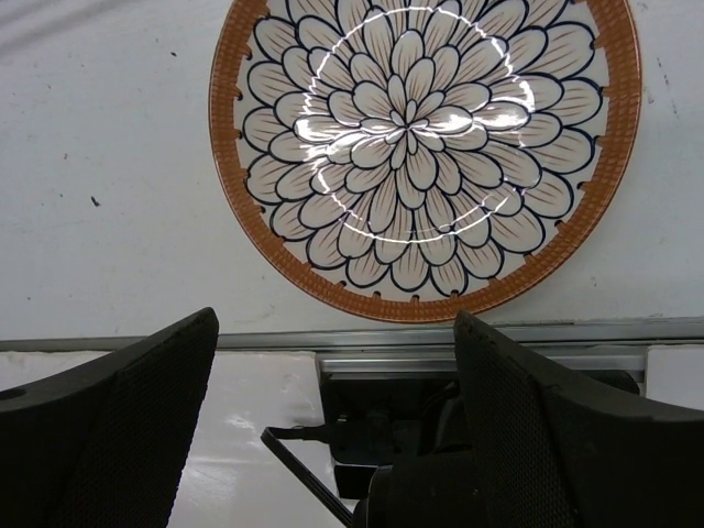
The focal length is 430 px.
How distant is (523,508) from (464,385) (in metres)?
0.046

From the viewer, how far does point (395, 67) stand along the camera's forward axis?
0.759 feet

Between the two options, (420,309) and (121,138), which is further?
(121,138)

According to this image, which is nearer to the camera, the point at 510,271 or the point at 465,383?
the point at 465,383

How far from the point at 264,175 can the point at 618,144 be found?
18.3cm

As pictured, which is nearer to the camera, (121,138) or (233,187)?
(233,187)

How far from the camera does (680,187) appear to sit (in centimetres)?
22.8

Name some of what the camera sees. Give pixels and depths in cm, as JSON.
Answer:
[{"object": "metal rail", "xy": [330, 339], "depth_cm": 30.1}]

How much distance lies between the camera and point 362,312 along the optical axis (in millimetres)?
243

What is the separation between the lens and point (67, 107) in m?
0.298

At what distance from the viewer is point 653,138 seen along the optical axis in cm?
22.4

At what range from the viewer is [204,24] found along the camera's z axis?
0.262 meters

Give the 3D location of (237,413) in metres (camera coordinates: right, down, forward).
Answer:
(-0.089, 0.110, 0.331)

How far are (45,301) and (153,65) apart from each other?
215 mm

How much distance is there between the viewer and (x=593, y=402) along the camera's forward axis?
0.237 ft

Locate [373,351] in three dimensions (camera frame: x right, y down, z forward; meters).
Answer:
(0.014, 0.055, 0.295)

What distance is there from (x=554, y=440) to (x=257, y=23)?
23.1 cm

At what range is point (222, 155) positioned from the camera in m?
0.235
